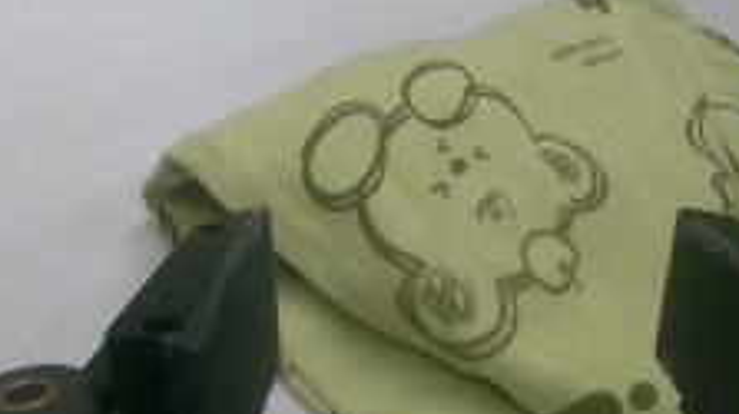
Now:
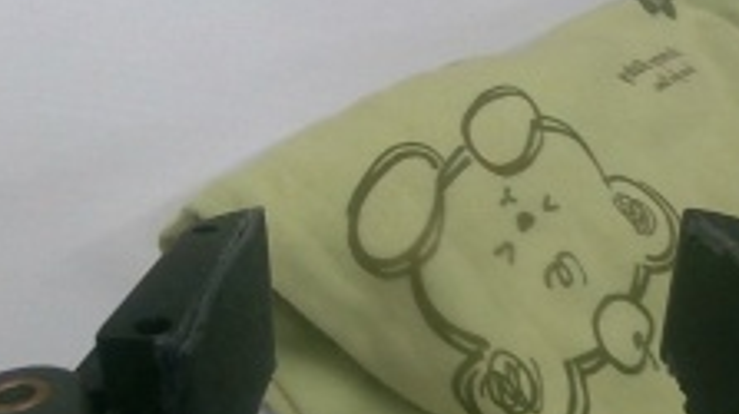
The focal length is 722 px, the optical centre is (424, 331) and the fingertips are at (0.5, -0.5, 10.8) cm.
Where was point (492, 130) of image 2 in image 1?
[429, 93]
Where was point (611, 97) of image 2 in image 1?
[542, 72]
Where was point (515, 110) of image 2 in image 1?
[450, 79]
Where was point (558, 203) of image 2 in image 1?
[488, 153]
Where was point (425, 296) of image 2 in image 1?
[370, 224]
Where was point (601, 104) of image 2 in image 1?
[533, 77]
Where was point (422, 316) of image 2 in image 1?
[368, 241]
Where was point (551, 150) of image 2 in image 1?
[483, 111]
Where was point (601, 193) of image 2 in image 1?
[529, 147]
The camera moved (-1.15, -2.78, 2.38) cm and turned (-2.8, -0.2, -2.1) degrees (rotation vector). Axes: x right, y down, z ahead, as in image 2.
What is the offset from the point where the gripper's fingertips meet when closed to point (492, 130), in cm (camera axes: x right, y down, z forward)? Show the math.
Same point in image 1: (429, 93)
Lens distortion: small
Corrected for the turn = (429, 93) rotated by (2.8, 0.2, 2.1) degrees = (441, 54)
Parallax in y = 54 - 130 = -76 px
Pixels from centre = 54 - 331 = -277 px
Depth = (focal length * move down - pixels from centre * move ahead) / parallax = (722 * (-2.78) - (-277) * 2.38) / (-76) = (-2007.16 - (-659.26)) / (-76) = -1347.9 / (-76) = 17.7 cm
Right of the camera = (x - centre x) * depth / focal length = (492 - 424) * 17.7 / 722 = 1.7 cm
Down from the camera = (y - centre y) * depth / focal length = (130 - 331) * 17.7 / 722 = -4.9 cm
From the fingertips = (right, down, depth) - fingertips = (1.7, -4.9, 17.7) - (0.5, -0.5, 10.8) = (1.2, -4.4, 6.9) cm
If I closed now, would that point be between the fingertips? no
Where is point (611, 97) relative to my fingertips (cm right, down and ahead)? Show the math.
Same point in image 1: (542, 72)
Lens distortion: small
Corrected for the turn = (542, 72) rotated by (2.8, 0.2, 2.1) degrees = (557, 36)
Parallax in y = 36 - 97 = -61 px
Pixels from centre = 36 - 331 = -295 px
Depth = (focal length * move down - pixels from centre * move ahead) / parallax = (722 * (-2.78) - (-295) * 2.38) / (-61) = (-2007.16 - (-702.1)) / (-61) = -1305.06 / (-61) = 21.4 cm
Right of the camera = (x - centre x) * depth / focal length = (611 - 424) * 21.4 / 722 = 5.5 cm
Down from the camera = (y - centre y) * depth / focal length = (97 - 331) * 21.4 / 722 = -6.9 cm
From the fingertips = (right, down, depth) - fingertips = (5.5, -6.9, 21.4) - (0.5, -0.5, 10.8) = (5.0, -6.4, 10.6) cm
If I closed now, would that point be between the fingertips? no
